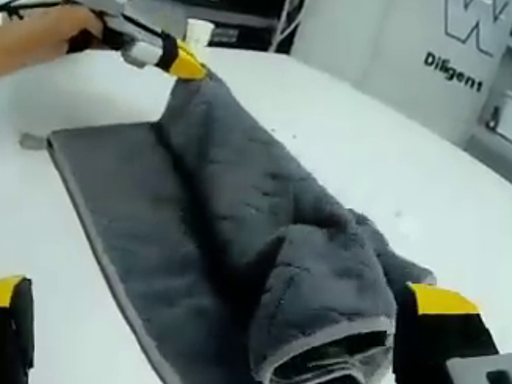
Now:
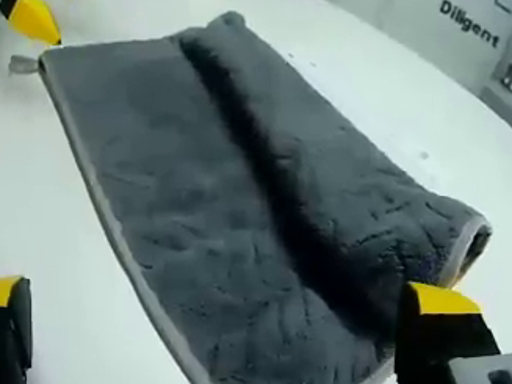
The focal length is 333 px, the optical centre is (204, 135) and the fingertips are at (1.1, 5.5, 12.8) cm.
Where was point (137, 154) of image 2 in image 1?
[136, 226]
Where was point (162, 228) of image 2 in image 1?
[158, 288]
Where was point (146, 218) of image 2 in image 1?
[145, 279]
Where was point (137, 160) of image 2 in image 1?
[136, 232]
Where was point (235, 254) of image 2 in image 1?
[219, 308]
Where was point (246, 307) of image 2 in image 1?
[228, 350]
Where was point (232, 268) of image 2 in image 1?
[216, 319]
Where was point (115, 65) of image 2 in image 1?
[113, 146]
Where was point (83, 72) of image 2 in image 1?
[86, 151]
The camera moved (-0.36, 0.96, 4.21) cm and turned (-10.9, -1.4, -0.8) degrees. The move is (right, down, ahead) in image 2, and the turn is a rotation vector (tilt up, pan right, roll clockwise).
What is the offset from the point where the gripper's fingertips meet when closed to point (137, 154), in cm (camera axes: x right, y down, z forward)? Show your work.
In image 1: (136, 226)
Lens distortion: small
Without the rotation = (136, 226) rotated by (10.9, 1.4, 0.8) degrees = (146, 159)
Parallax in x = 146 - 137 = 9 px, too small to triangulate
Depth ≈ 21.6 cm
Right of the camera = (x - centre x) · depth / focal length = (137 - 204) · 21.6 / 333 = -4.3 cm
Down from the camera = (y - centre y) · depth / focal length = (154 - 135) · 21.6 / 333 = 1.2 cm
Offset = (right, down, depth) - fingertips = (-4.3, 1.2, 21.6) - (1.1, 5.5, 12.8) = (-5.4, -4.3, 8.8) cm
Between the fingers? no
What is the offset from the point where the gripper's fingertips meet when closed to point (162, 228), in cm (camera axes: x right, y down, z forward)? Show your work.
In image 1: (158, 288)
Lens distortion: too large to triangulate
Depth ≈ 17.6 cm
Right of the camera ≈ -2.3 cm
Down from the camera ≈ 5.1 cm
Offset = (right, down, depth) - fingertips = (-2.3, 5.1, 17.6) - (1.1, 5.5, 12.8) = (-3.4, -0.4, 4.8) cm
Between the fingers? no
